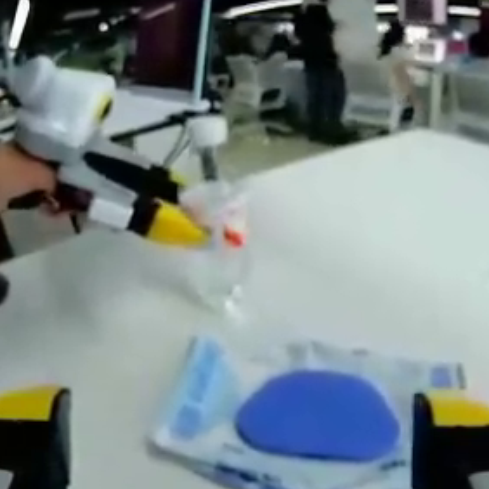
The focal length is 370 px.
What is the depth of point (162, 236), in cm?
29.2
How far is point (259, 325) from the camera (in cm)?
32.7
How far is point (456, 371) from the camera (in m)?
0.225
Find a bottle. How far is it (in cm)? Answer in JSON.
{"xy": [215, 202], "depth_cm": 30.0}
